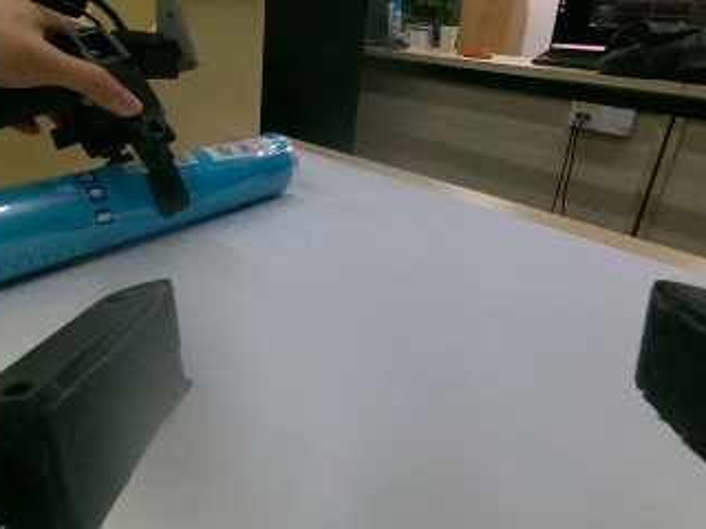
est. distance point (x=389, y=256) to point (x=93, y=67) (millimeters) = 236
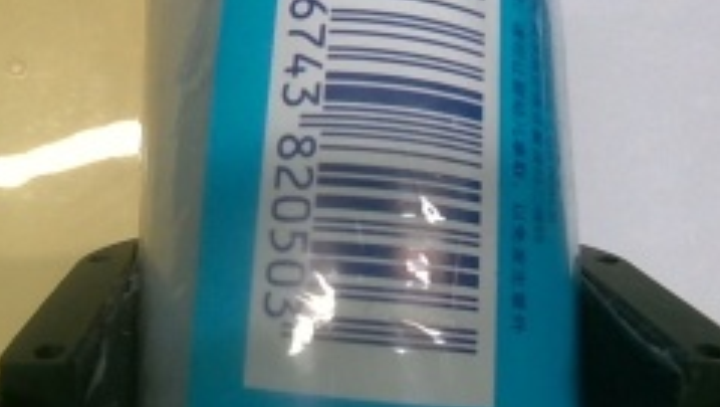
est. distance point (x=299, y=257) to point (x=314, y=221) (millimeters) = 4
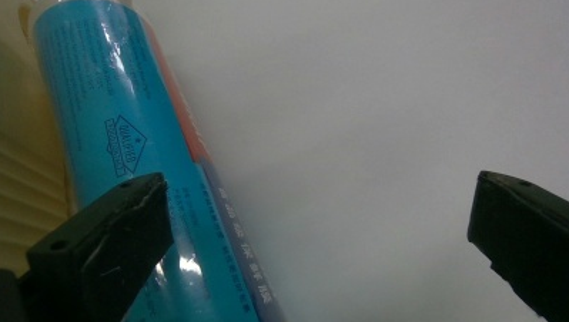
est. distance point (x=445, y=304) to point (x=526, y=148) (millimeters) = 109
